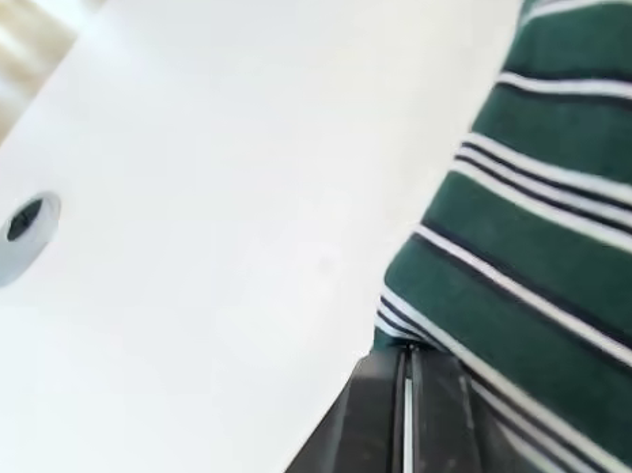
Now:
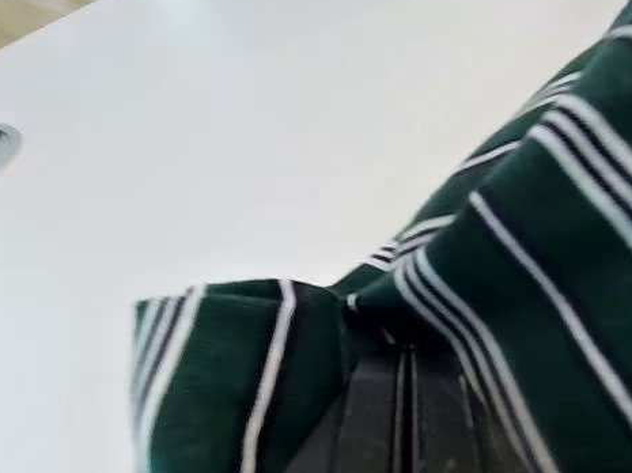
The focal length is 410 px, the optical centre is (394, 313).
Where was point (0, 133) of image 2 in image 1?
[42, 201]
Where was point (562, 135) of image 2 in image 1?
moved
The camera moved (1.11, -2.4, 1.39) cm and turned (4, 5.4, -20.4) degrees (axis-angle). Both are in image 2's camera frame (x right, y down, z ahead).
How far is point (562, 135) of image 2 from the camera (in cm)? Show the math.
Same point in image 1: it moved, so can't triangulate
Depth by eye ≈ 7.5 cm
